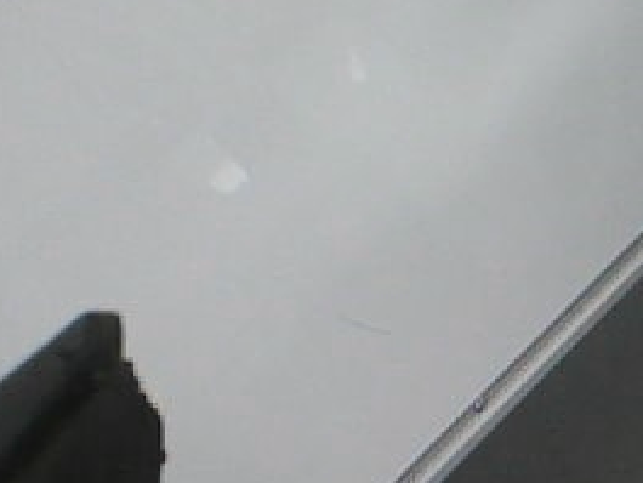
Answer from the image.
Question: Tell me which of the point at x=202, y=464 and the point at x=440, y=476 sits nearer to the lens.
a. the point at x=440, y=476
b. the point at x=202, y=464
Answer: b.

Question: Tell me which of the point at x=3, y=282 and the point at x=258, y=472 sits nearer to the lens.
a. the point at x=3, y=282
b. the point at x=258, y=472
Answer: a.

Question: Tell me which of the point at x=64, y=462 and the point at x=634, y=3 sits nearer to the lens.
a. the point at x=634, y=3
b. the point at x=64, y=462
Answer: b.

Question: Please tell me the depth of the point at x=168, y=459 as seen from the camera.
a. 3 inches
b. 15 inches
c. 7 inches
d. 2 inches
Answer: b.

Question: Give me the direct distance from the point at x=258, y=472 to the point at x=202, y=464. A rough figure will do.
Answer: 1 inch

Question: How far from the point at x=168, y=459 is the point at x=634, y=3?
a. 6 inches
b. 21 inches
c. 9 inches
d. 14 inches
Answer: c.

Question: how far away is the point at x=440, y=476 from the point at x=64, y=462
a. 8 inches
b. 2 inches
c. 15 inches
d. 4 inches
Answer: c.

